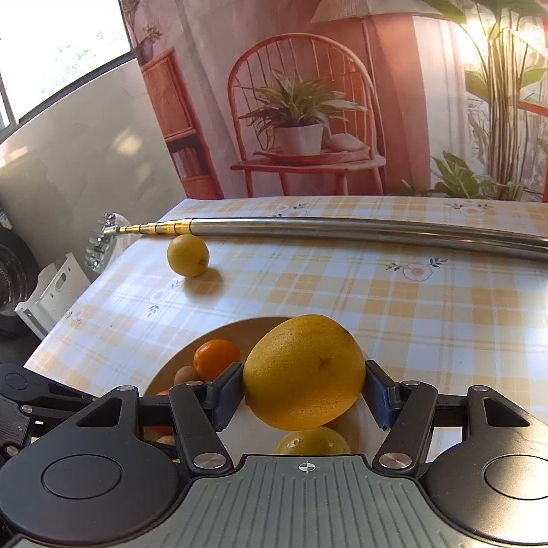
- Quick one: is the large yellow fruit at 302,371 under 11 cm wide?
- Yes
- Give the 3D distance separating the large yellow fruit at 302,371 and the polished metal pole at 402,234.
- Around 27.5 cm
